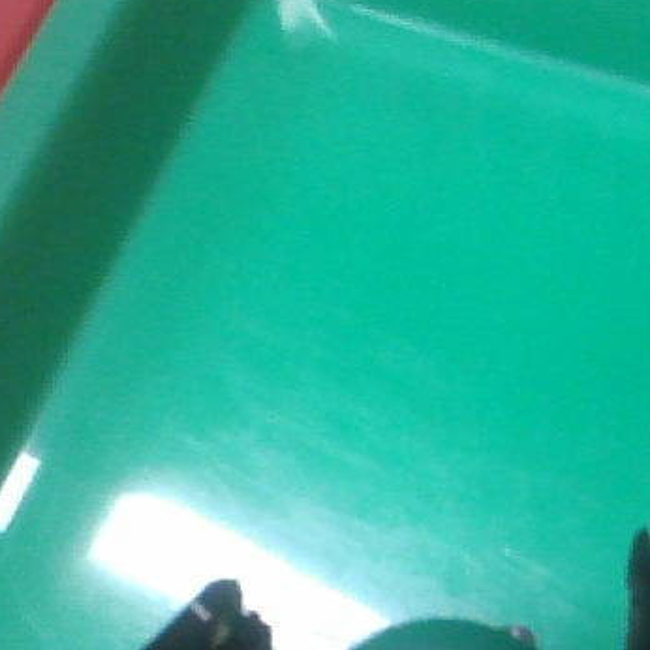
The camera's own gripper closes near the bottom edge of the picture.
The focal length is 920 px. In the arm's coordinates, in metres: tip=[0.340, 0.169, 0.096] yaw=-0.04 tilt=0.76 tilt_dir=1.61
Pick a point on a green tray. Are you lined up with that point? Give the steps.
Green tray: pixel (357, 288)
Spot straight below the gripper: (448, 641)
Gap right in the image ≈ -0.022 m
Gap up in the image ≈ 0.084 m
Image right, in the arm's axes = (cos(yaw), sin(yaw)) = (cos(-0.04), sin(-0.04)) = (0.999, -0.040)
Image up, in the arm's axes = (-sin(yaw), cos(yaw)) = (0.040, 0.999)
Move = gap right × image right + gap up × image up = -0.022 × (0.999, -0.040) + 0.084 × (0.040, 0.999) = (-0.019, 0.085) m
Goal = tip + move = (0.340, 0.169) + (-0.019, 0.085) = (0.321, 0.254) m
Length of the move = √((-0.019)² + 0.085²) = 0.087 m
Lined up (within 0.02 m)? 0.087 ≥ 0.02, so no
